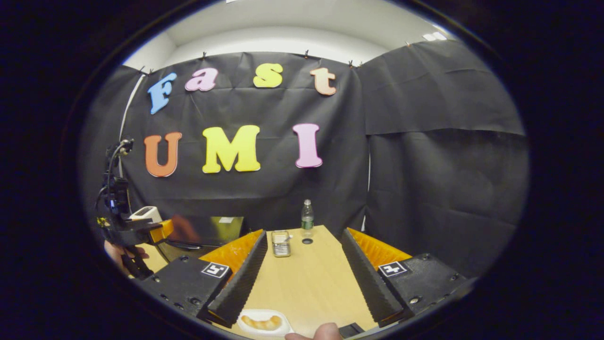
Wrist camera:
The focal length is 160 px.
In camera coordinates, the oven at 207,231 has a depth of 402 millimeters.
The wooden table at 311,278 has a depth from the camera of 399 millimeters.
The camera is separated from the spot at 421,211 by 595 millimeters.
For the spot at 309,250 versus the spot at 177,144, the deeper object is the spot at 177,144.
